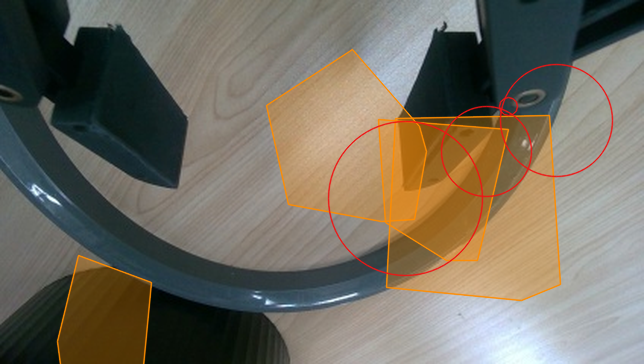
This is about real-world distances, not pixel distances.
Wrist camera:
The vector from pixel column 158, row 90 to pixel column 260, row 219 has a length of 11.2 cm.
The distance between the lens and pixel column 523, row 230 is 20.0 cm.
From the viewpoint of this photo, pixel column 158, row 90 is 9.0 cm away.
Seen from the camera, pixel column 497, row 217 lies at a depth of 19.6 cm.
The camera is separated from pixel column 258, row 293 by 20.0 cm.
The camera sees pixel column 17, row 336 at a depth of 16.6 cm.
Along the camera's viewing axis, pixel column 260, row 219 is 19.2 cm out.
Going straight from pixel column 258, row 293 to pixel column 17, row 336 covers 12.1 cm.
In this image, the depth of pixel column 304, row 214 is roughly 19.1 cm.
